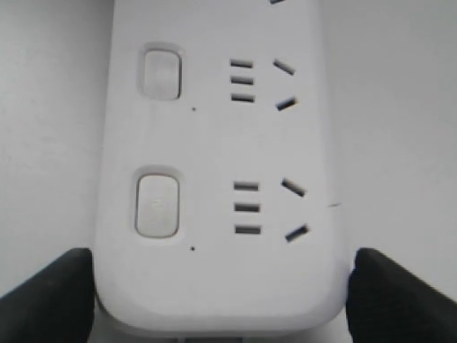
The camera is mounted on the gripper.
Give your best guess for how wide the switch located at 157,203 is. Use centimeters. I'd estimate 1.0cm.
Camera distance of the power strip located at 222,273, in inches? Somewhere near 4.1in.
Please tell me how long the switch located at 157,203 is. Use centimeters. Around 1.6cm long.
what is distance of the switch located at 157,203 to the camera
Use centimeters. It's roughly 10.7cm from the lens.
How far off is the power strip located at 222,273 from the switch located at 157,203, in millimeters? About 23mm, straight-line.
